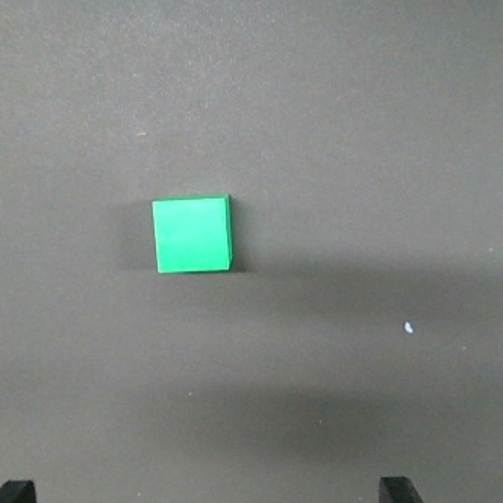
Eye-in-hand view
**Question:** Measure the width of the green cube seen at (193, 235) from the image. Use cm.
**Answer:** 3.7

**Question:** In this picture, how far from the camera is the green cube seen at (193, 235) in cm?
**Answer:** 28.5

